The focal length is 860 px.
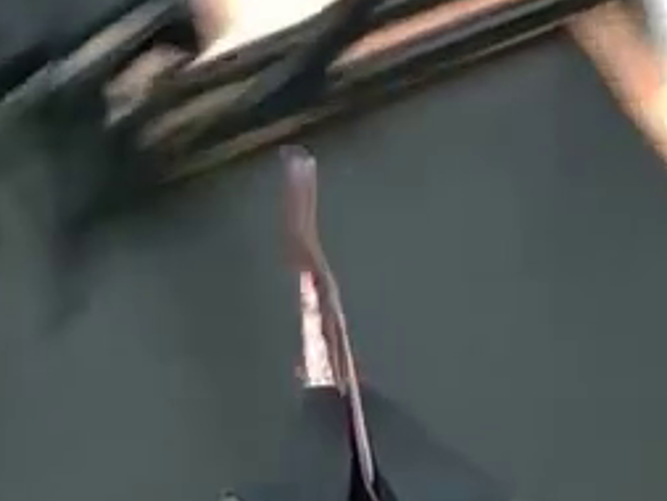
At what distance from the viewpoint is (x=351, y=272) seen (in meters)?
0.52

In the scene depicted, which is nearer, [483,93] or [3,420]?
[3,420]

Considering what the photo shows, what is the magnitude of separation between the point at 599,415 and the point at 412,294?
4.83 inches

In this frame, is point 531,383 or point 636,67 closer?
point 531,383

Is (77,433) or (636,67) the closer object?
(77,433)

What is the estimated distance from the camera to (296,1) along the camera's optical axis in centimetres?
63.4

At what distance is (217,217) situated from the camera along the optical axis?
560 millimetres

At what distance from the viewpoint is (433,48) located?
1.931 feet

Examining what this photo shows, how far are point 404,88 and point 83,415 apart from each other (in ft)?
0.99

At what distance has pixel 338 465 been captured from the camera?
0.08m

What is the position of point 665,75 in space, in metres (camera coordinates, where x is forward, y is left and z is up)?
(0.559, -0.207, 0.109)

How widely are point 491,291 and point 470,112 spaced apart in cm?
13.5

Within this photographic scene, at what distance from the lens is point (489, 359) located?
0.47 m

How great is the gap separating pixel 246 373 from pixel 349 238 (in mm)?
106

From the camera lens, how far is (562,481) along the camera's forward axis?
0.43 m

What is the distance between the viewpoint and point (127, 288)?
542mm

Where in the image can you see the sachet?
[312,338]

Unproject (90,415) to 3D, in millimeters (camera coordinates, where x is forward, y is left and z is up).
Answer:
(497, 146, -99)
